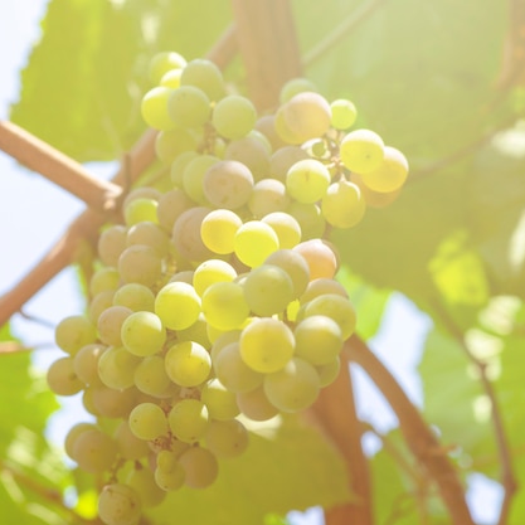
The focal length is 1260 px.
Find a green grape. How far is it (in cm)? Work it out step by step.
Location: (267, 345)
Opposite edges: (257, 370), (276, 319)
Size in the image = sqrt((276 - 257)**2 + (370 - 319)**2) = 54 px
True size ~ 1.5 cm
Distance = focal length * true size / size in the image = 1260 * 1.5 / 54 = 35.0 cm
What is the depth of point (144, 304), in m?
0.400
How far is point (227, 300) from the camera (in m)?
0.357
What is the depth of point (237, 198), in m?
0.398
